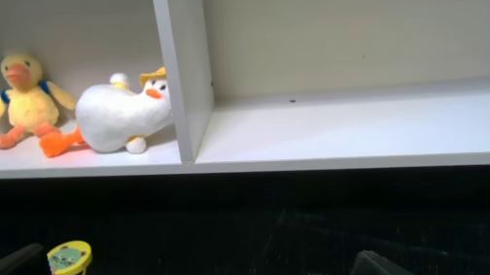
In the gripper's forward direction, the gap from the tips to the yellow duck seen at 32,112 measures 32 cm.
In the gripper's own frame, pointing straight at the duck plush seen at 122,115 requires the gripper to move down.
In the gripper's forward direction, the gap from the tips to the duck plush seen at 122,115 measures 25 cm.
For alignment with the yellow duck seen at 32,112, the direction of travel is left.
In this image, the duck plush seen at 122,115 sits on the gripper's left.
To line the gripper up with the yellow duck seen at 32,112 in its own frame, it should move 23 cm left and 7 cm down.
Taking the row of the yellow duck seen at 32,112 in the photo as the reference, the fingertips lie below it.
